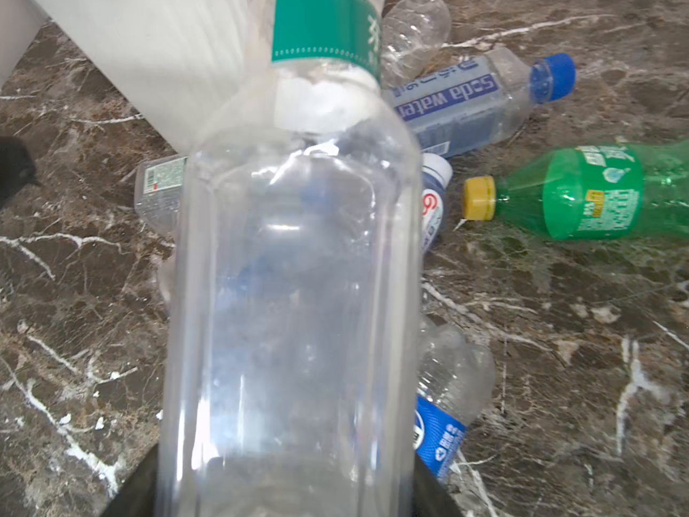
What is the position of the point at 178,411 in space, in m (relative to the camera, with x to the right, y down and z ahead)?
(-0.034, 0.029, 0.068)

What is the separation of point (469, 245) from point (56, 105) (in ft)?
1.853

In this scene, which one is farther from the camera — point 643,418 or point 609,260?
point 609,260

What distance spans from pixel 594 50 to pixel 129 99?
0.419 meters

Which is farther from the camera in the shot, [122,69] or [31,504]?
[31,504]

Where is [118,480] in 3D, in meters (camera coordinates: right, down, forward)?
(-0.188, 0.174, 0.270)

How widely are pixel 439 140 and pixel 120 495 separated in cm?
29.8

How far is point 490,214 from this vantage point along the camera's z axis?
282 millimetres

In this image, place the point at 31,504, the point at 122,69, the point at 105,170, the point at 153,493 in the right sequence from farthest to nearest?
the point at 105,170, the point at 31,504, the point at 122,69, the point at 153,493

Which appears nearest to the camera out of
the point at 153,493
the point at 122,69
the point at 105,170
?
the point at 153,493

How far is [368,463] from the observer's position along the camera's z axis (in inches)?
2.67

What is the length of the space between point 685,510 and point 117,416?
1.297ft

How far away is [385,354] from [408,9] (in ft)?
1.164

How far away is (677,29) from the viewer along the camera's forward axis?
1.191ft

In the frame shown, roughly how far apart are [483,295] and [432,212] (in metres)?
0.075

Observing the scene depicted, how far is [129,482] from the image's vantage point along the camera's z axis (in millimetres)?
70

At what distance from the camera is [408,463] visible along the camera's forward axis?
0.246 feet

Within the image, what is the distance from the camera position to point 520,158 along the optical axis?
33.6cm

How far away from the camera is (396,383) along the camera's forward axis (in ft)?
0.238

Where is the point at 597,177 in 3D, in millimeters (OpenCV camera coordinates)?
(154, -48, 255)

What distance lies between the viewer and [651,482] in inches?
9.80

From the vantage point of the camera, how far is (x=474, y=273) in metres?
0.304
